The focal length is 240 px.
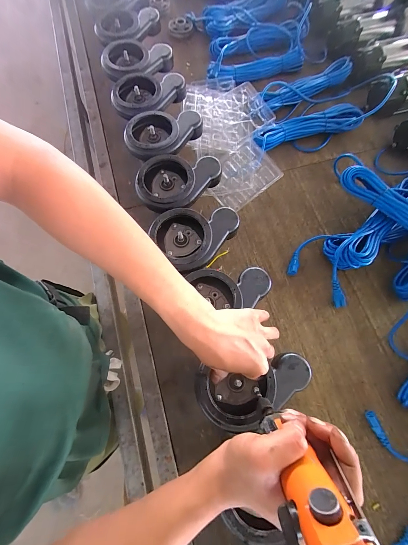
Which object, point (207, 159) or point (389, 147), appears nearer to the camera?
point (207, 159)

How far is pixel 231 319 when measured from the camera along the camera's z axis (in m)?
0.309

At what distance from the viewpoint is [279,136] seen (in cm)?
72.1

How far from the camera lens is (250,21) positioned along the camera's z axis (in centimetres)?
88.7

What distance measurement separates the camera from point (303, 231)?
65.9 centimetres

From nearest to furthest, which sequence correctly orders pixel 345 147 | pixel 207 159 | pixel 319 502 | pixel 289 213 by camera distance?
1. pixel 319 502
2. pixel 207 159
3. pixel 289 213
4. pixel 345 147

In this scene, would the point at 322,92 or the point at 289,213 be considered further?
the point at 322,92

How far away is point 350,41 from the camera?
0.891 metres

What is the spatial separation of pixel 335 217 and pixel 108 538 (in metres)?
0.754

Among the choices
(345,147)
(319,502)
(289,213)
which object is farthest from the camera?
(345,147)

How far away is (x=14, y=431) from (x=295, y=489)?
27.6 centimetres

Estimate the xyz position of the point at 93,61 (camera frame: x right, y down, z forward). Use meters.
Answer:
(-0.391, -0.747, 0.864)

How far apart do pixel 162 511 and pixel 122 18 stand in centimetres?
98.2

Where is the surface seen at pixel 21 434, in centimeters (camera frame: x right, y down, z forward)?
(-19.7, 17.4, 26.3)

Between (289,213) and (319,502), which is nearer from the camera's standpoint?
(319,502)

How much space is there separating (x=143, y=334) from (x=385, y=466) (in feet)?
1.824

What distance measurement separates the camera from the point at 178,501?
0.749 ft

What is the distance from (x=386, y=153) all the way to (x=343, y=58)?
35.6 centimetres

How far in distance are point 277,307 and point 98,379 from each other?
0.408 metres

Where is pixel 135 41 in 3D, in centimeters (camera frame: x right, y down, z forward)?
(-17.2, -58.1, 61.4)

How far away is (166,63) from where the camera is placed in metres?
0.631

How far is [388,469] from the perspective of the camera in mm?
478

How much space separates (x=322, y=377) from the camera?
534mm
